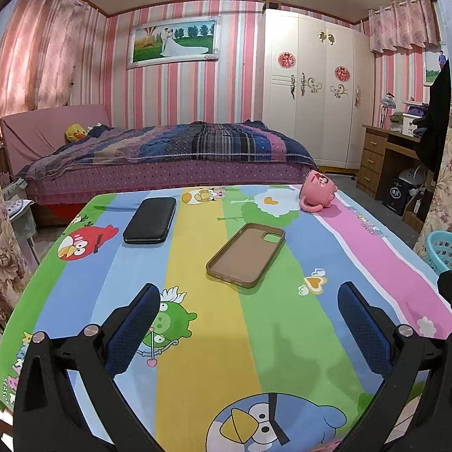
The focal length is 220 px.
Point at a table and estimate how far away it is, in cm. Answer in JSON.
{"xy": [209, 353], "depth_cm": 18.8}
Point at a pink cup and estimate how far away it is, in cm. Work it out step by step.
Pixel: (317, 190)
Edges: (301, 186), (332, 201)
Span in the image = √((332 - 301)² + (201 - 186)²) = 34 px
True span ≈ 7.7 cm
Distance = focal length · true span / span in the image = 220 · 7.7 / 34 = 49.8 cm
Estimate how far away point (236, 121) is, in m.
2.845
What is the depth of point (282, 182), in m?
1.231
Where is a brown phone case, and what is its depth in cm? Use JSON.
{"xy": [246, 258], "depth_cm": 31.7}
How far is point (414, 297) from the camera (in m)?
0.239
